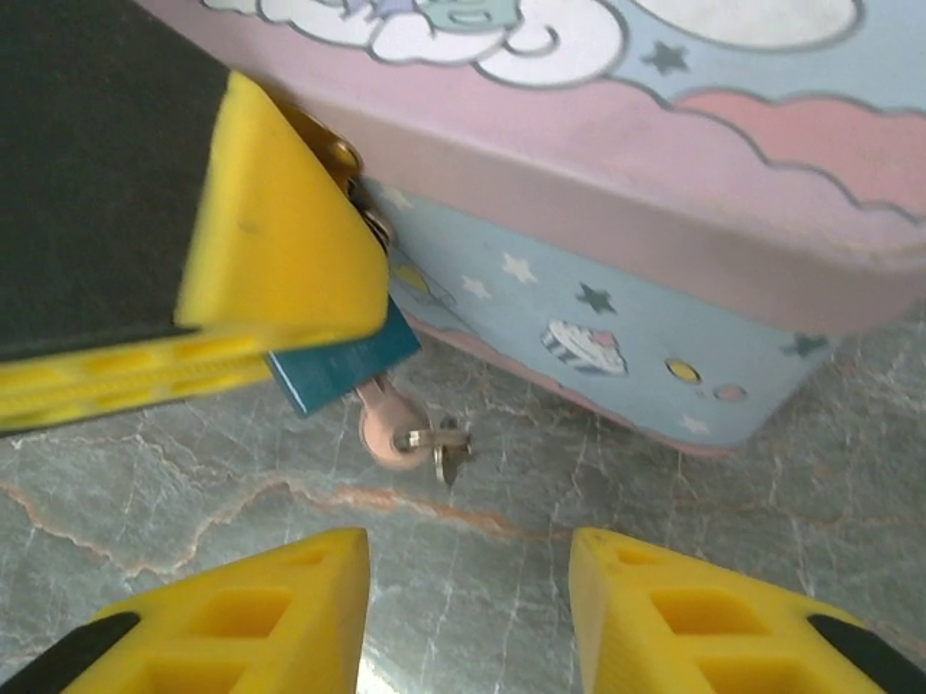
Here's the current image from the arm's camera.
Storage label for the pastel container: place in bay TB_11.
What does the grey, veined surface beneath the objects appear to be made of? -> Marble or similar stone
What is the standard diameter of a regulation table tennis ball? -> A regulation table tennis ball has a diameter of 40 millimetres.
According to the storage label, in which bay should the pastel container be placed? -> The pastel container should be placed in bay TB_11.
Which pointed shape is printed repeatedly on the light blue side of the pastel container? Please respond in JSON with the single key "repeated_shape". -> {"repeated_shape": "star"}
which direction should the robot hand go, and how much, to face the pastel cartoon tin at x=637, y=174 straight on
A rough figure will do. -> Right 17 mm; up 63 mm.
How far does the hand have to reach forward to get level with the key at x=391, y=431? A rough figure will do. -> 10 mm.
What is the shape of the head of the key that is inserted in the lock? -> The head of the key is rounded.
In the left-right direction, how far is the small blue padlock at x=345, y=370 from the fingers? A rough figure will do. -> Left 21 mm.
